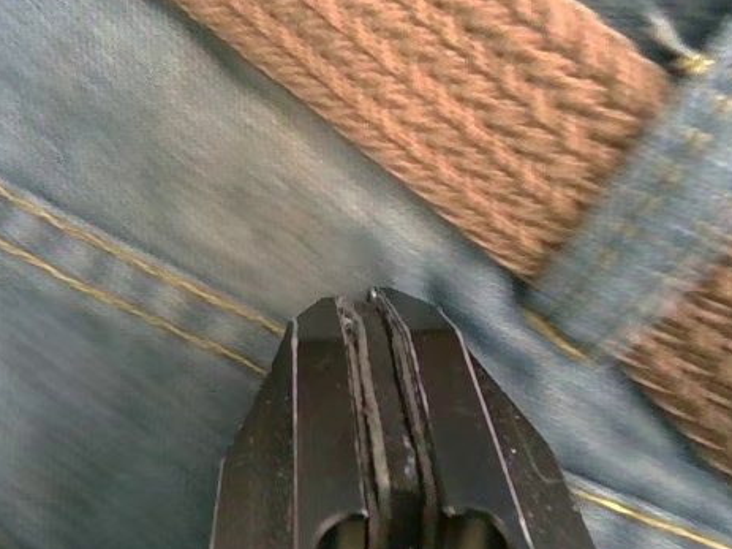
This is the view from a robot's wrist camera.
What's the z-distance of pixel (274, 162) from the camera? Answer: 0.095m
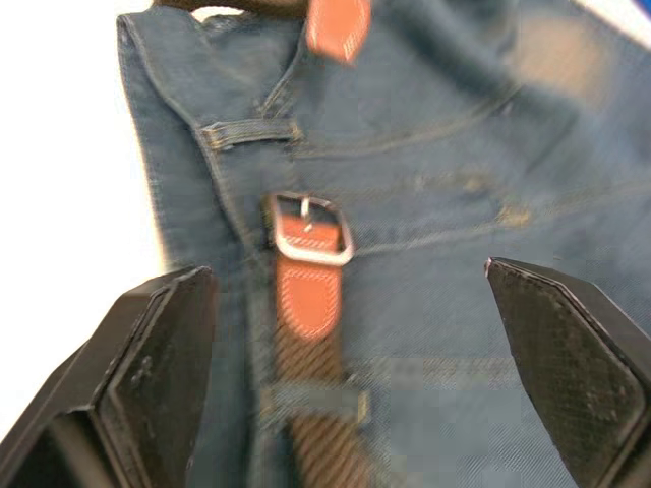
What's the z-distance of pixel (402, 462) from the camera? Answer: 0.169m
